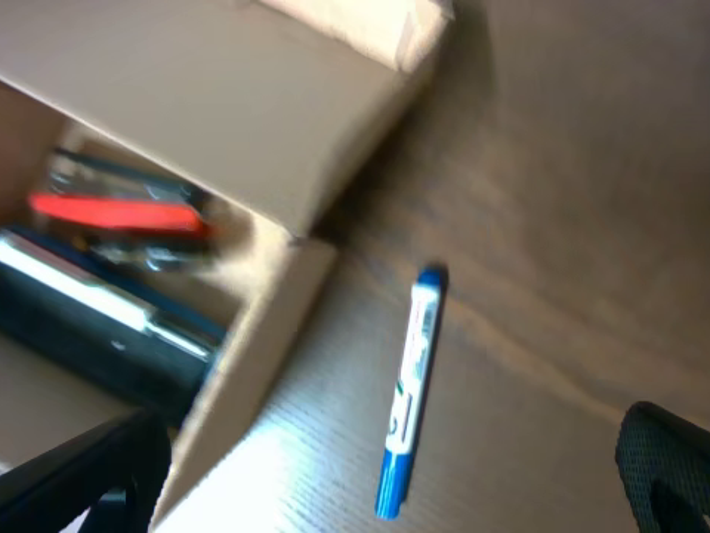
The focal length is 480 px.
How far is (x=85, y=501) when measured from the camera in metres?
0.075

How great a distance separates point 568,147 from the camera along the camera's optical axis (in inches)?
10.64

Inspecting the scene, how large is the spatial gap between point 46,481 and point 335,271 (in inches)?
8.86

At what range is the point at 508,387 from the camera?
0.275m

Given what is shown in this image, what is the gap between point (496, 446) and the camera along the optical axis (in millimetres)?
276

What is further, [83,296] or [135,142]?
[83,296]

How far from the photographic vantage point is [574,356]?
270 mm

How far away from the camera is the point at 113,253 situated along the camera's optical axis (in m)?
0.284

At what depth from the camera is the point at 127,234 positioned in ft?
0.930

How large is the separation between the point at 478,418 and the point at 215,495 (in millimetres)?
167

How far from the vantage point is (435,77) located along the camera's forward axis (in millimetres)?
281

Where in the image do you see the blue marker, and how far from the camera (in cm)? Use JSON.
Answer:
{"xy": [410, 393], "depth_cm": 27.6}

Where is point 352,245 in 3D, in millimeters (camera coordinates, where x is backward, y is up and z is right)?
(-288, 13, -1)

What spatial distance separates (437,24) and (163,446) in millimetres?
226

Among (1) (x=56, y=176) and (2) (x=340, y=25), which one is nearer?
(2) (x=340, y=25)

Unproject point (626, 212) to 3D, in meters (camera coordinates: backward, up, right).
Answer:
(-0.266, 0.031, 0.157)

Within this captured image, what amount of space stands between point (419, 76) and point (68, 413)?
25.0cm
